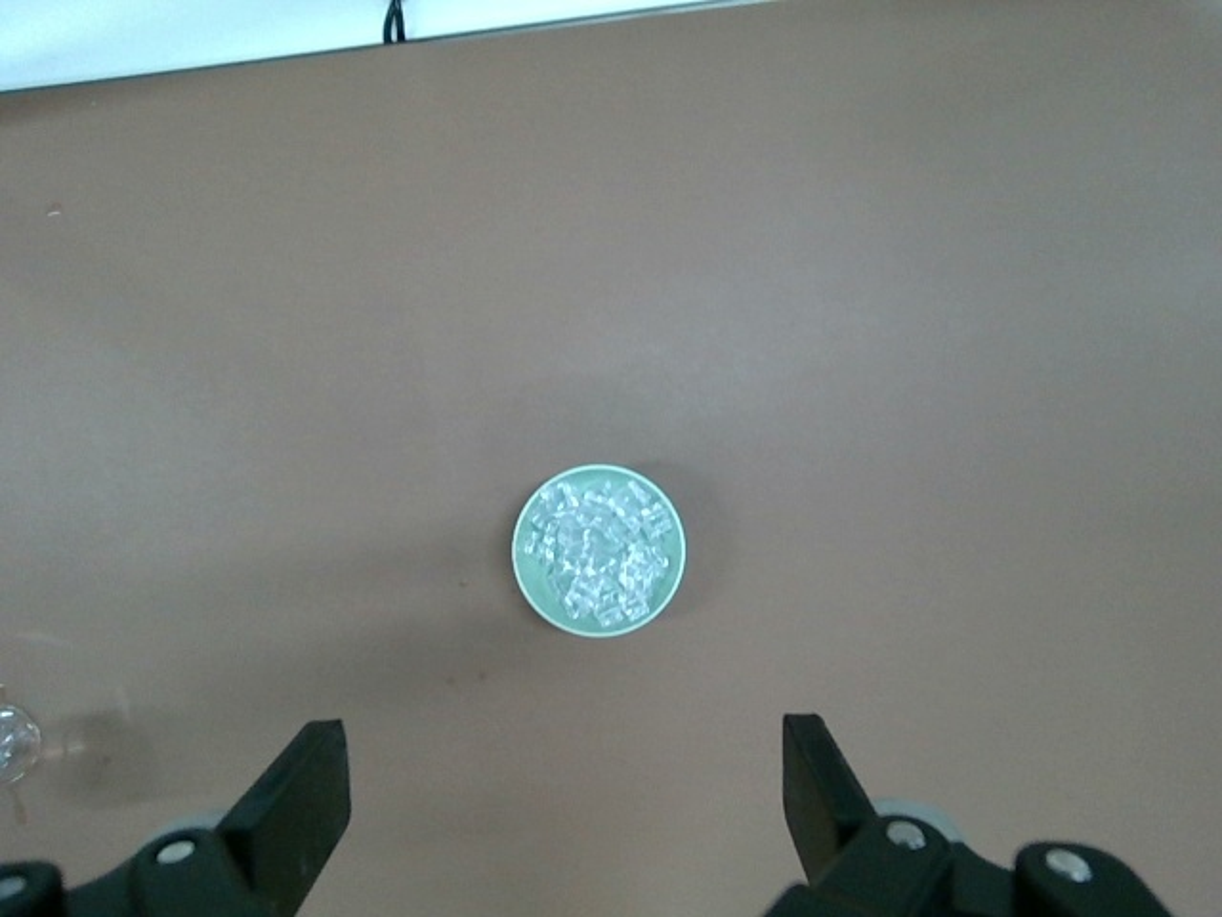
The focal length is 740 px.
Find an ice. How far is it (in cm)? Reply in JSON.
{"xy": [602, 551], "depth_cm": 58.9}
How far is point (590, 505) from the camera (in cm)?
58.6
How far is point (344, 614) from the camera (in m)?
0.630
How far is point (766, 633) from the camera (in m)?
0.631
